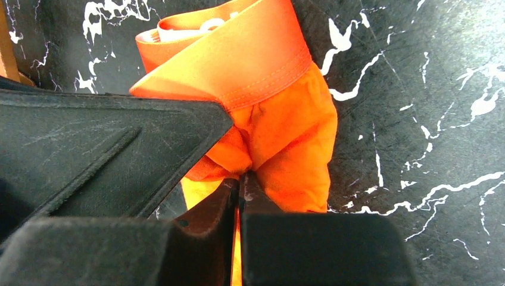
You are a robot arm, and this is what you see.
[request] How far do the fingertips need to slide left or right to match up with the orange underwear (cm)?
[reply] 0.2 centimetres left
